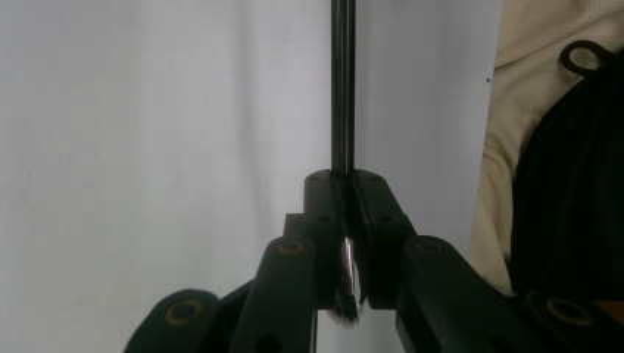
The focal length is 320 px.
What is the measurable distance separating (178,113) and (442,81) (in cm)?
13.2

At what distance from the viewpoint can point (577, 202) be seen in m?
0.22

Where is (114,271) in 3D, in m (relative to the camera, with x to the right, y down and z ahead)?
(-0.099, 0.047, 0.157)

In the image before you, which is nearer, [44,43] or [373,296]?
[373,296]

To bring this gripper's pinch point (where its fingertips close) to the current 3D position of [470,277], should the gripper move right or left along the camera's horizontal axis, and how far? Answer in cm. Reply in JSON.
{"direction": "right", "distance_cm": 2.1}

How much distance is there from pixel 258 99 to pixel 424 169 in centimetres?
9.1

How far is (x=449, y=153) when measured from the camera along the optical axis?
16.4 centimetres

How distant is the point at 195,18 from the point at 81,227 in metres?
0.12

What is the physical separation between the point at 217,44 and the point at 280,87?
36 mm

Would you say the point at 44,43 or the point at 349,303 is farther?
the point at 44,43

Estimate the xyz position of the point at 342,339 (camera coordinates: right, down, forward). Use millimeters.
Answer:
(16, 85, 167)

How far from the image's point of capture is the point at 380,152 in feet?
0.53

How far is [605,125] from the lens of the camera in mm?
204

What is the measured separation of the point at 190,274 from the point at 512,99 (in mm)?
270

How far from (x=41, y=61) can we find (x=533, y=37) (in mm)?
311

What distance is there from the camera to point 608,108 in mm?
203

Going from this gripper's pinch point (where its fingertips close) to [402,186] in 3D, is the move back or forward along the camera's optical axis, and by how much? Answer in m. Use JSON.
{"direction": "forward", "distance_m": 0.050}

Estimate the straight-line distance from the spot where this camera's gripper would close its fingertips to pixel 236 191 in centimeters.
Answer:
6.5

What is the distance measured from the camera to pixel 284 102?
0.16 meters

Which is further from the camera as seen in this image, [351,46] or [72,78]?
[72,78]

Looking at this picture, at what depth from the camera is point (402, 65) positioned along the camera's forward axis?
0.523 feet

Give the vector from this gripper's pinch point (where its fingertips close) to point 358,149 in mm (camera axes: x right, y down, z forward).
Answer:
(13, -21, 47)

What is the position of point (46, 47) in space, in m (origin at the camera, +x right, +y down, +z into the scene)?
(-0.125, -0.061, 0.149)

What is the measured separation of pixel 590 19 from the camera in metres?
0.22

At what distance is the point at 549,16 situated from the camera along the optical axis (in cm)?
23.1
